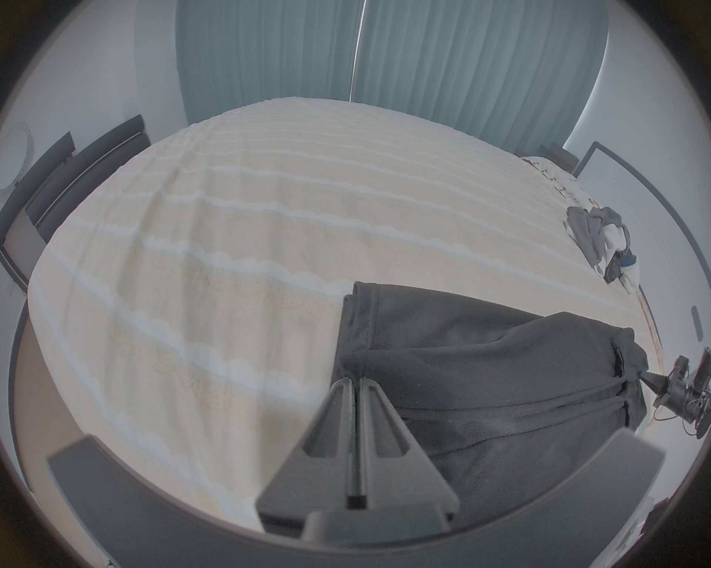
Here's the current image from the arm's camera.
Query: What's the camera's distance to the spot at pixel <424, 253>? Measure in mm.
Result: roughly 177 millimeters
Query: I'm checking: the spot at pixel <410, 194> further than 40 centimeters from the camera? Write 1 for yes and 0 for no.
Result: 0
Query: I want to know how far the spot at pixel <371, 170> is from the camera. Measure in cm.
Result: roughly 26.4 centimeters
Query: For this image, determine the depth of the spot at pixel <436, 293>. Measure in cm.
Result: roughly 13.1 centimeters
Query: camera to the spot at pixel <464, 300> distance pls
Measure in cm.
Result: roughly 13.3 centimeters
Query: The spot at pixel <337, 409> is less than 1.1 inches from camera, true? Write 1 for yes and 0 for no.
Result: 0
